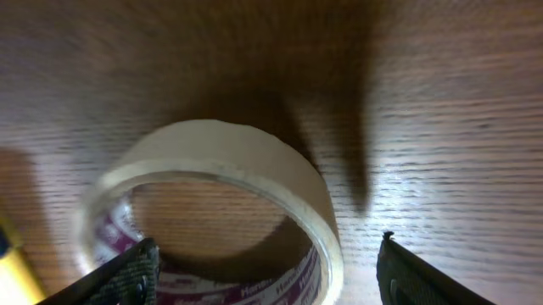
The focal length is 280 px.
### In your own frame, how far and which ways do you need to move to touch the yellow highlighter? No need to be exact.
12 cm to the left / 4 cm down / 2 cm forward

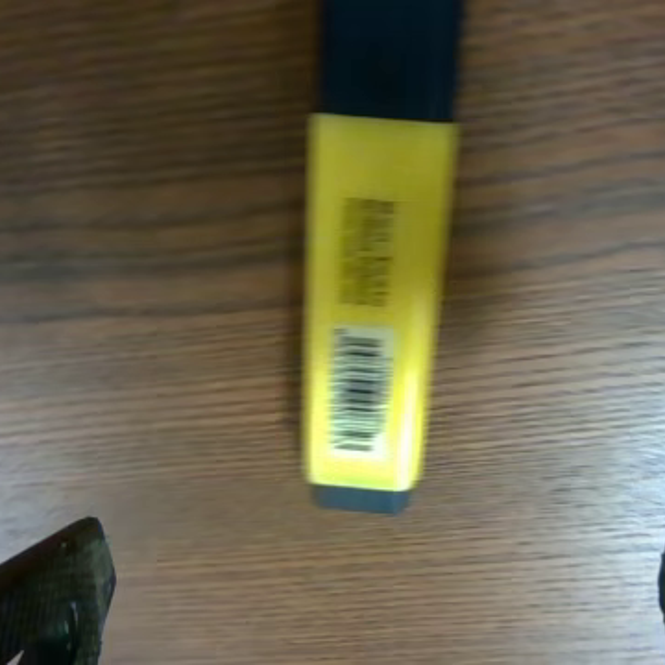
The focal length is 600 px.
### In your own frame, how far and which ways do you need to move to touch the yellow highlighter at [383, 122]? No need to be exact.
0 cm to the left / 6 cm up / 4 cm forward

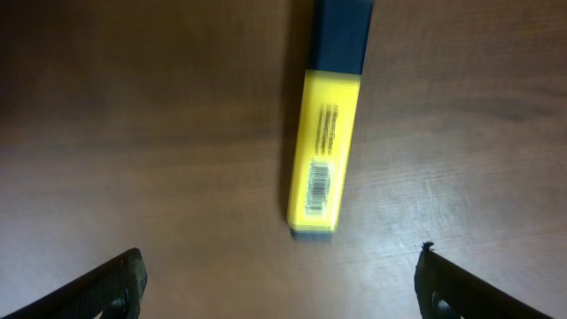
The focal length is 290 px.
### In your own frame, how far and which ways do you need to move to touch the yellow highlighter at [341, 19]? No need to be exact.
2 cm to the right / 7 cm up / 6 cm forward

